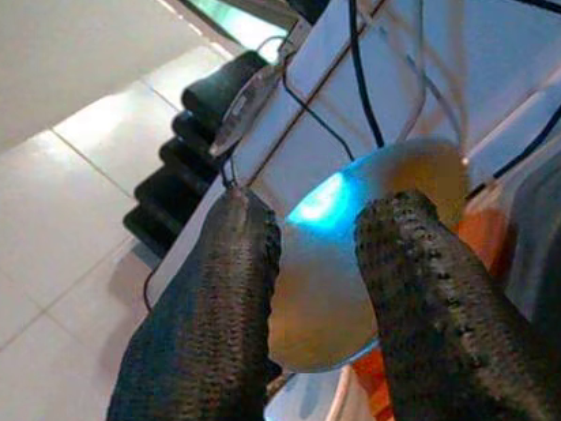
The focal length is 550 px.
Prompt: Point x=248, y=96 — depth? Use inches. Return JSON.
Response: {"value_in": 22.5}

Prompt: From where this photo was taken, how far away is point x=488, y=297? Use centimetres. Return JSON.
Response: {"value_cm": 6.9}

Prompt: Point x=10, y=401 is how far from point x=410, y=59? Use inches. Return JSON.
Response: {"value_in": 29.4}

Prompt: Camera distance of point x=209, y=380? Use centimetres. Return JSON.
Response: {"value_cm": 6.2}

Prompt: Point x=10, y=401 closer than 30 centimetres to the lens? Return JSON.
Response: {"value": false}

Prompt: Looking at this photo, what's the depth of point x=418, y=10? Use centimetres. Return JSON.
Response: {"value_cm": 43.2}

